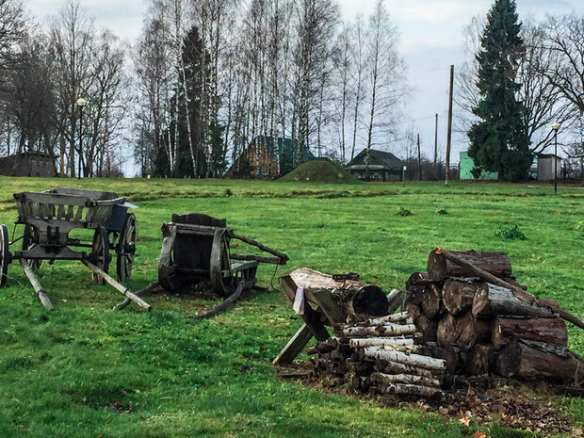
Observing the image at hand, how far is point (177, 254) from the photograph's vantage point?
14.0 m

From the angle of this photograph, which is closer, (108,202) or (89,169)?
(108,202)

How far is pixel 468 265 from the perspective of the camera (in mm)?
9036

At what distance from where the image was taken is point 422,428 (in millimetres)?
7353

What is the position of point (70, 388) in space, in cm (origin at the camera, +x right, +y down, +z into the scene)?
(-221, 169, 824)

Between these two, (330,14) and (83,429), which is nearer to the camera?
(83,429)

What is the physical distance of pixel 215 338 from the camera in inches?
423

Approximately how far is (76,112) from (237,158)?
47.2 ft

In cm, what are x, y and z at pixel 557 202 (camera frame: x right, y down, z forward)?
(1187, -76, 3523)

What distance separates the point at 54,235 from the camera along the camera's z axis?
13909mm

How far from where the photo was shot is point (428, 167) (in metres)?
70.3

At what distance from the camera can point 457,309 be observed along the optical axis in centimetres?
905

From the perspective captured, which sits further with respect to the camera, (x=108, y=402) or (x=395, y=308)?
(x=395, y=308)

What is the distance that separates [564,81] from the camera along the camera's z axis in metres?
63.7

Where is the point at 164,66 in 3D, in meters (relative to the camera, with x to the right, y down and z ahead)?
(-8.65, -10.41, 55.25)

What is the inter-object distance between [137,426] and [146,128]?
5732 centimetres

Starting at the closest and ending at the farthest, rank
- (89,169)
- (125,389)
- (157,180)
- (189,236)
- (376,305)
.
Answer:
(125,389) → (376,305) → (189,236) → (157,180) → (89,169)

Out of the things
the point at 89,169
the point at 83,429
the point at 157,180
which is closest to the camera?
the point at 83,429

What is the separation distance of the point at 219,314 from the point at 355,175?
5117cm

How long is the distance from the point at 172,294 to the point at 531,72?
5631cm

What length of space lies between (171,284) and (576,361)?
7407 mm

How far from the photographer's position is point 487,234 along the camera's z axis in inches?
899

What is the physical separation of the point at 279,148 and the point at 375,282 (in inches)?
1737
